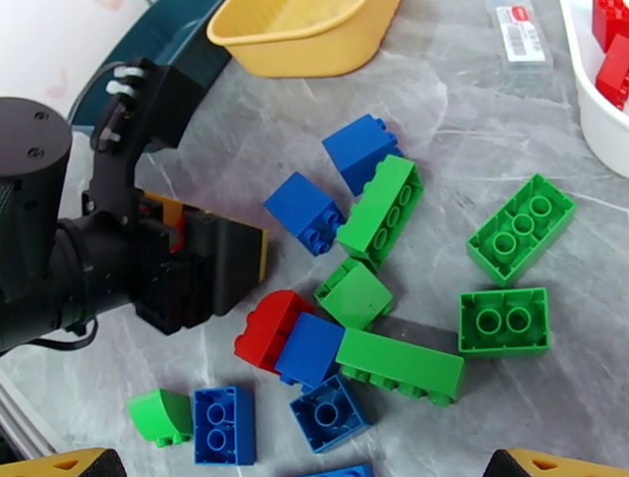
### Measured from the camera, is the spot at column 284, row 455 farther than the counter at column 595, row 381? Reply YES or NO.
YES

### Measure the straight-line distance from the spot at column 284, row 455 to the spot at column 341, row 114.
about 250 mm

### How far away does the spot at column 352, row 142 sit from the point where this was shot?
about 272 mm

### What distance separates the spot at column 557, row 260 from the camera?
about 218 mm

